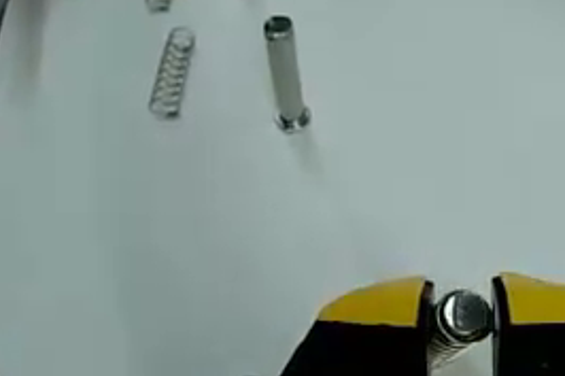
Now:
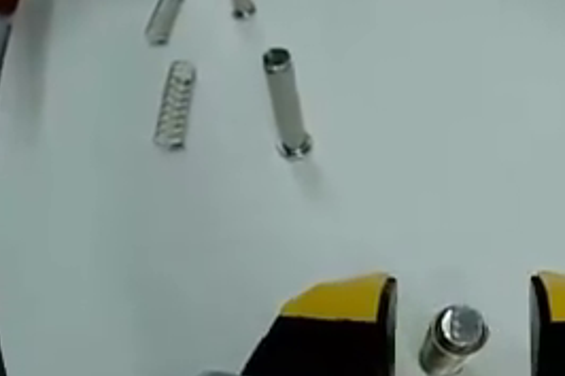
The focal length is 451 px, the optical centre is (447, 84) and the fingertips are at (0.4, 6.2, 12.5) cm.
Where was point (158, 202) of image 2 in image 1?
[151, 172]
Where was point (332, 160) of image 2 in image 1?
[330, 134]
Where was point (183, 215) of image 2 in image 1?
[176, 186]
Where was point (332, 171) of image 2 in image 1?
[329, 145]
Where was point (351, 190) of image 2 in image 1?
[348, 167]
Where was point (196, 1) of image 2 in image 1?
out of view
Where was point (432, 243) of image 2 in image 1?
[430, 226]
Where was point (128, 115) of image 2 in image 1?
[125, 82]
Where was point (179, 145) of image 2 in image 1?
[175, 114]
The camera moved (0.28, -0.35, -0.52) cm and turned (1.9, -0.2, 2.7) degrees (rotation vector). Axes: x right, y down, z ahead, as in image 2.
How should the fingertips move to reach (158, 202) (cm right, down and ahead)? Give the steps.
Same point in image 1: (151, 172)
Lens distortion: too large to triangulate
Estimated depth ≈ 17.2 cm
Right of the camera ≈ -13.3 cm
Down from the camera ≈ 5.5 cm
From the fingertips = (right, down, depth) - fingertips = (-13.3, 5.5, 17.2) - (0.4, 6.2, 12.5) = (-13.7, -0.7, 4.7) cm
Would the fingertips close on that exact spot? no
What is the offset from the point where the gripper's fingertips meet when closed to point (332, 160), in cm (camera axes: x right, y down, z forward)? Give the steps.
Same point in image 1: (330, 134)
Lens distortion: small
With the camera's turn undone = (330, 134) rotated by (-1.9, 0.2, -2.7) degrees = (334, 155)
Disparity in y = 155 - 160 = -5 px, too small to triangulate
Estimated depth ≈ 20.5 cm
Right of the camera ≈ -5.4 cm
Down from the camera ≈ 3.6 cm
From the fingertips = (right, down, depth) - fingertips = (-5.4, 3.6, 20.5) - (0.4, 6.2, 12.5) = (-5.8, -2.6, 8.0) cm
Would the fingertips close on that exact spot? no
